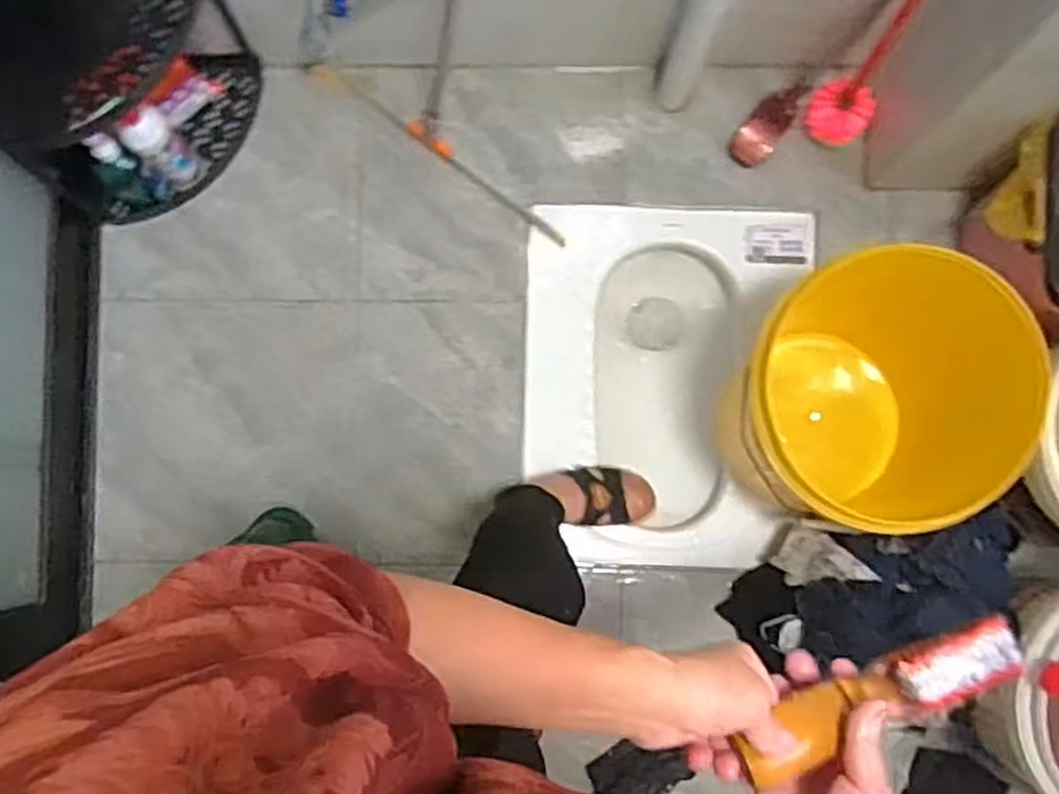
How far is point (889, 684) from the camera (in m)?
0.516
